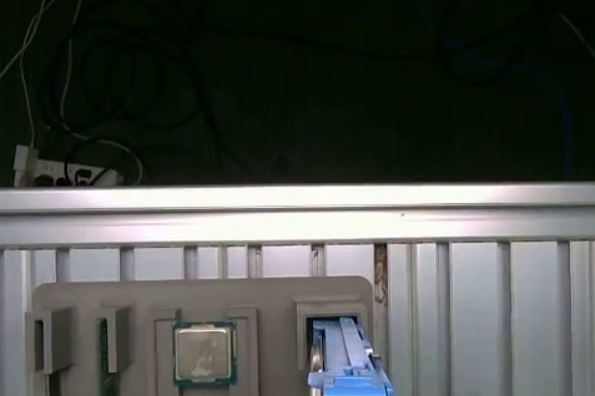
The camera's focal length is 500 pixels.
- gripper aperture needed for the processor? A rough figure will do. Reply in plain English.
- The physical width of the processor comes out to 0.04 m.
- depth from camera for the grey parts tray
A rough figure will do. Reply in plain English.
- The grey parts tray is at a depth of 0.30 m.
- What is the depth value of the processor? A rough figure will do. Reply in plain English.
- The processor is at a depth of 0.29 m.
